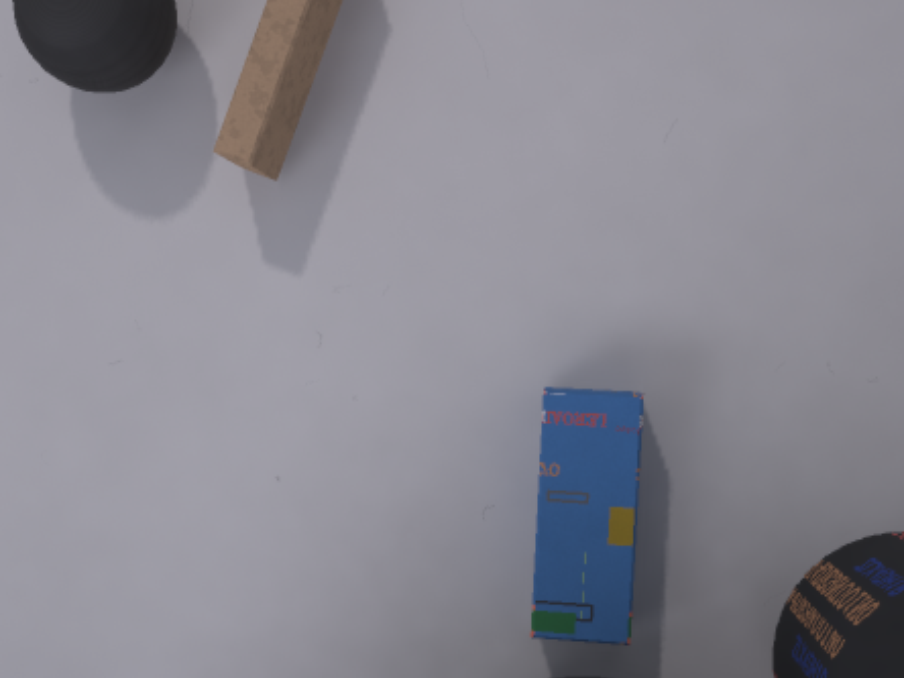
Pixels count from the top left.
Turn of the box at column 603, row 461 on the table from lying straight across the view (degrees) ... 87°
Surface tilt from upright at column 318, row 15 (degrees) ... 0°
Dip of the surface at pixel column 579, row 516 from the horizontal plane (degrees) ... 0°
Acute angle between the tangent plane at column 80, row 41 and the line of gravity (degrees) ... 51°
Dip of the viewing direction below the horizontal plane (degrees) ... 83°
